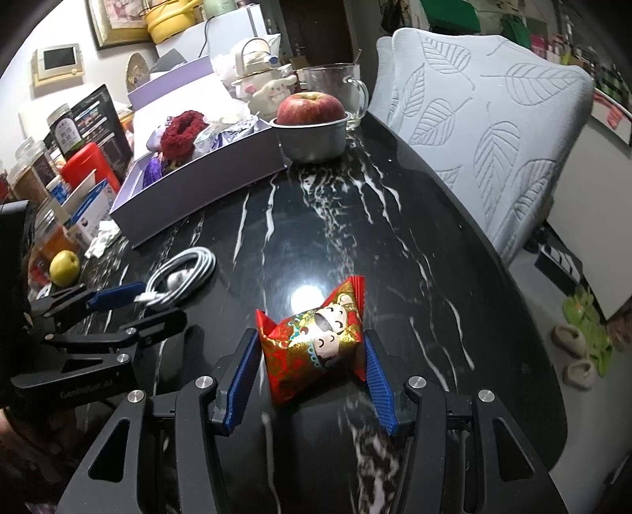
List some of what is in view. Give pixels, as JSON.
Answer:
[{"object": "glass mug", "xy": [335, 91]}, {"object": "cable", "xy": [181, 273]}]

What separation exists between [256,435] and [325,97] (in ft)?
1.014

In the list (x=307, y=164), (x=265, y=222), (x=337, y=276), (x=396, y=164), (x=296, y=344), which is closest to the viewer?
(x=296, y=344)

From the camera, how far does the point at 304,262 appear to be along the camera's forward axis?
0.597 ft

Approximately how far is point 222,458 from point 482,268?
0.702 ft

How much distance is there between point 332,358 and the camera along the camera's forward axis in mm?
104

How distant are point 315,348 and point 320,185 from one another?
0.611ft

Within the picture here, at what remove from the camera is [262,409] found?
120 millimetres

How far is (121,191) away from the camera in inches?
9.97

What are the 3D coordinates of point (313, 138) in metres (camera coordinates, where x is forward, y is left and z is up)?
(0.233, -0.002, 0.140)

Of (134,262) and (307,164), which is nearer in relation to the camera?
(134,262)

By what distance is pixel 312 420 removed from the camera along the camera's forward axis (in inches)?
4.41

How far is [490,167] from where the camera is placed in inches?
10.46

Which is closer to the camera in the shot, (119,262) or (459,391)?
(459,391)

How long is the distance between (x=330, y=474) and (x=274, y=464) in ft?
0.098

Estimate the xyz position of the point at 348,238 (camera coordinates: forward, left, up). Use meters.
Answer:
(0.189, -0.029, 0.025)

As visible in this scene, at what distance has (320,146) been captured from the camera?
0.243m

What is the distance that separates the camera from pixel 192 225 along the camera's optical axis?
24.5cm
